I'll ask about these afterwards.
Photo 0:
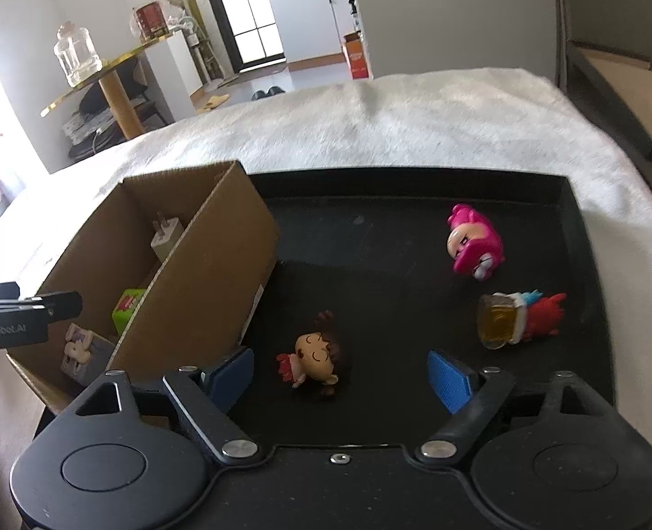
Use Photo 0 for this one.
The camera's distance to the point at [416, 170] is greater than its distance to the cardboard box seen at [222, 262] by 7.4 cm.
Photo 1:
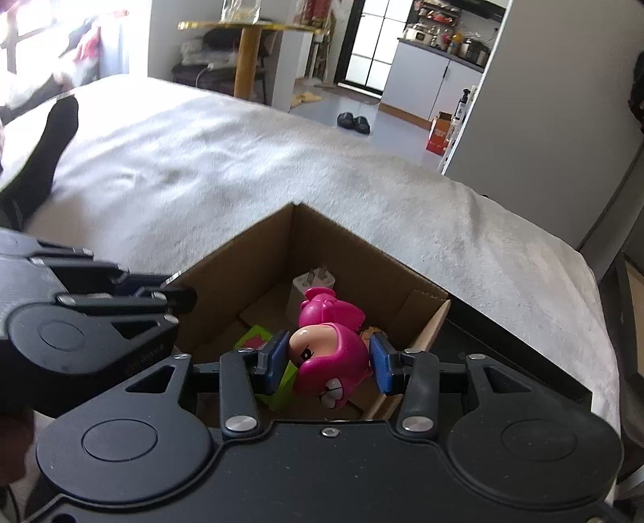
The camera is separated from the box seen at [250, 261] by 23.2 cm.
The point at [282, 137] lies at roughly 59.7 cm from the camera.
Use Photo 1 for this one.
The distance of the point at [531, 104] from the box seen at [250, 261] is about 147.0 cm.
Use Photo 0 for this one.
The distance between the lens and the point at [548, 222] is 23.9 cm.
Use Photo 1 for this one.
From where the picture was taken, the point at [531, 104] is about 101.0 cm away.
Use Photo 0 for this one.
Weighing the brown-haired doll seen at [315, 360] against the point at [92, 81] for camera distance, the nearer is the brown-haired doll seen at [315, 360].
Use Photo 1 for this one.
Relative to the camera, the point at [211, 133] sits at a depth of 55.3 cm.
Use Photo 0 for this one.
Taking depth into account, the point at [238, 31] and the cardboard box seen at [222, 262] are 336.4 cm apart.
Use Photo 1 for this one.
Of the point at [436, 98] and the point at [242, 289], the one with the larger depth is the point at [436, 98].
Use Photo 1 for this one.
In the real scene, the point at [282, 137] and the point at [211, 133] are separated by 15.4 cm, point to point.
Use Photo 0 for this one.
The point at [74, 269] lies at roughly 22.7 cm from the camera.
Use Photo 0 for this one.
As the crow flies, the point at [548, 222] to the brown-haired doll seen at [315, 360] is 22.0 cm.
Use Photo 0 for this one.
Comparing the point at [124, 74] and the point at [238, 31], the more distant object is the point at [238, 31].
